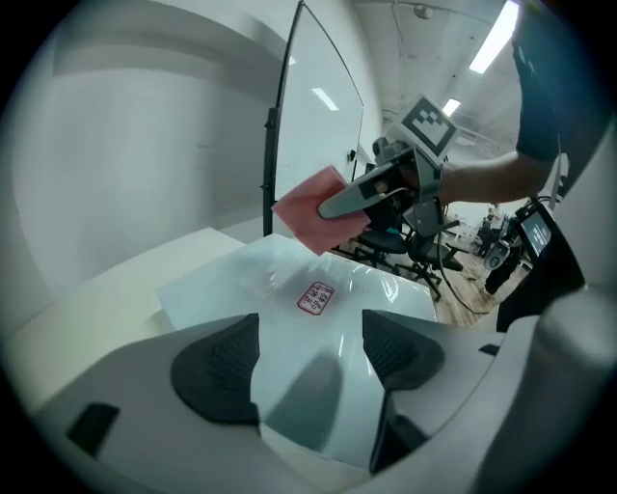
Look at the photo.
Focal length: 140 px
<question>Find the cloth and give the pixel. If it isn't there, say 'missing'.</question>
<answer>(310, 207)</answer>
<question>Camera-wise, pixel (406, 249) or pixel (291, 330), which is closer?</question>
<answer>pixel (291, 330)</answer>
<question>what is distance of pixel (345, 319) to the camera
Use centimeters. Round it.</question>
<answer>15 centimeters</answer>
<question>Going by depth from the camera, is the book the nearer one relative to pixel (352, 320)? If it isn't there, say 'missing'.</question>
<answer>missing</answer>
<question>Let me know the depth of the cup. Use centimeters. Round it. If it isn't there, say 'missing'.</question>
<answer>missing</answer>
